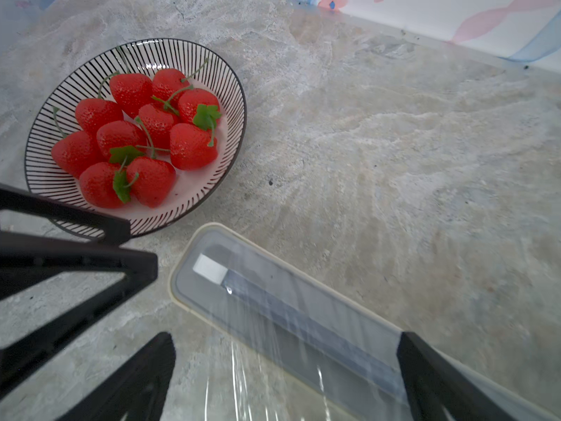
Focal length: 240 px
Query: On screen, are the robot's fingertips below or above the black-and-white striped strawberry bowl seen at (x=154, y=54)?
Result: below
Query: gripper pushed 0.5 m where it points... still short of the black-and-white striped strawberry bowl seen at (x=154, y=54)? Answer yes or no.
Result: no
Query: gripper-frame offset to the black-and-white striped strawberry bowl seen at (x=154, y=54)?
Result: left: 152 mm; up: 115 mm; forward: 239 mm
